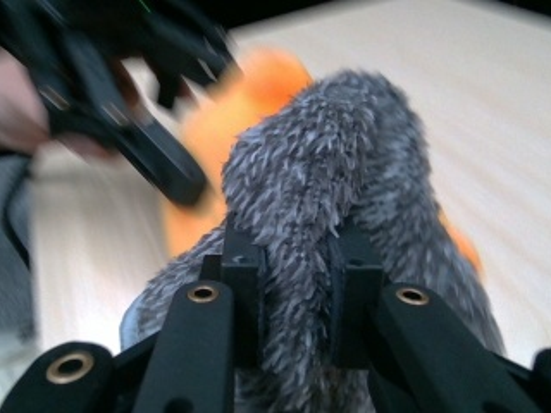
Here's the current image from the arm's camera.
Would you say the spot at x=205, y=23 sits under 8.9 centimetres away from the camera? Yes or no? no
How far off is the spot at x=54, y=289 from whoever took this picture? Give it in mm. 231 millimetres
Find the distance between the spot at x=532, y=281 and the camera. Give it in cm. 22.7 centimetres
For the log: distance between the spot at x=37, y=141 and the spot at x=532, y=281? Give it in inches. 12.4 inches
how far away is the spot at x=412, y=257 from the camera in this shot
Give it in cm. 8.9 centimetres
